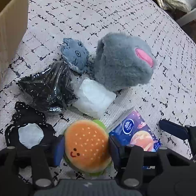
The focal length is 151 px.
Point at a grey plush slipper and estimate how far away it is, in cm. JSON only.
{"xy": [123, 61], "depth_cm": 15.6}
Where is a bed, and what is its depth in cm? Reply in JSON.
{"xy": [176, 55], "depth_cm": 36.3}
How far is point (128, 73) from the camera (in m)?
0.158
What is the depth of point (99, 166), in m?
0.129
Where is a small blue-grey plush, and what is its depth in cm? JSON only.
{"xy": [75, 53], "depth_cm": 19.6}
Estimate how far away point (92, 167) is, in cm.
12.7
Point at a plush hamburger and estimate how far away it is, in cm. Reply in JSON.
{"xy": [87, 148], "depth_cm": 13.1}
